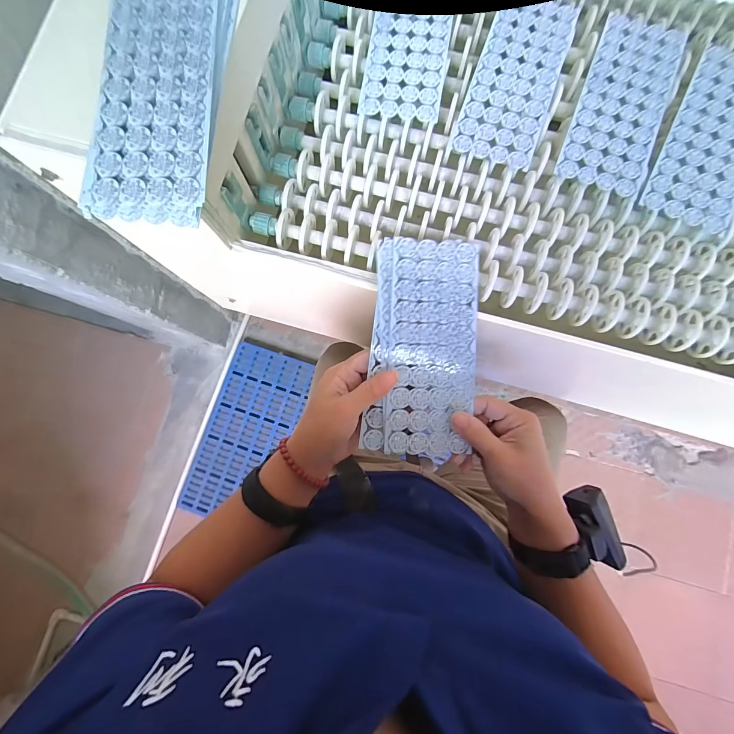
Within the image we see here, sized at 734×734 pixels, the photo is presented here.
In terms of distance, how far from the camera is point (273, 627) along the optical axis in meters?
0.19

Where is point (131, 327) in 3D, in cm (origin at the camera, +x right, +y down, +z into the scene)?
(-87.7, -14.5, 126.2)

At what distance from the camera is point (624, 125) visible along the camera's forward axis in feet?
1.16

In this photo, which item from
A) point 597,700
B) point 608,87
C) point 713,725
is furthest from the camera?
point 713,725

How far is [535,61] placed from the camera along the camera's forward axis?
0.36 metres

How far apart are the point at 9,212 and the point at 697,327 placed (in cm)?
86.0

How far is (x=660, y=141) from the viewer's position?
349 mm

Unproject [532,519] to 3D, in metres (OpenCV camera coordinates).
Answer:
(0.148, 0.138, 0.311)

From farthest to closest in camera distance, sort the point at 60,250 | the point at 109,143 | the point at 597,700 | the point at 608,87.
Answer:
the point at 60,250, the point at 608,87, the point at 109,143, the point at 597,700

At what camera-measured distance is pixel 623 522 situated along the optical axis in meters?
1.25

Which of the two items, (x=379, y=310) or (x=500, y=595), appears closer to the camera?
(x=500, y=595)

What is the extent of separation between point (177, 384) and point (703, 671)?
204.6 cm

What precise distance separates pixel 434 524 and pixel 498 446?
104 millimetres

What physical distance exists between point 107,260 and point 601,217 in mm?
816

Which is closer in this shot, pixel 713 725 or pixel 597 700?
pixel 597 700

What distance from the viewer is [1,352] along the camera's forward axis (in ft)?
4.39

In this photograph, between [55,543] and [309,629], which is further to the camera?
[55,543]

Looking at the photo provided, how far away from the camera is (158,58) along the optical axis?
251 millimetres

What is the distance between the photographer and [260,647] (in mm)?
177

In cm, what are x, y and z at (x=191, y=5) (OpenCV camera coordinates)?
(-13.2, -27.2, 25.6)

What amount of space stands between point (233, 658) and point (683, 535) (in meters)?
1.61

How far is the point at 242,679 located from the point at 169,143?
328mm

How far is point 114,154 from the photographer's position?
0.24 m
